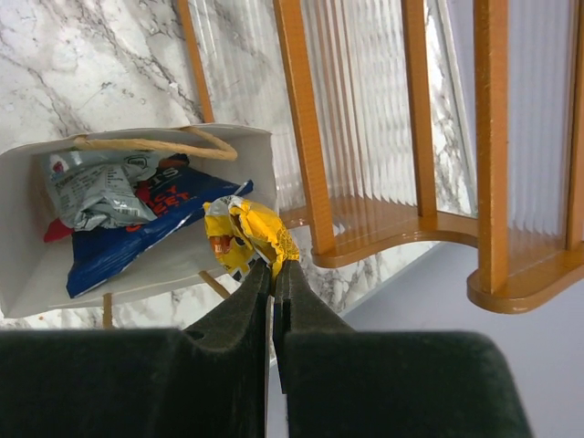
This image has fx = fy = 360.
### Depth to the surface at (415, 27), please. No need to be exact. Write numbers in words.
Three hundred fourteen millimetres

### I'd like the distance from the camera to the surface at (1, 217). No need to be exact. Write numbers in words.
One hundred ninety-nine millimetres

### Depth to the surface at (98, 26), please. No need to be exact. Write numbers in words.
Three hundred forty millimetres

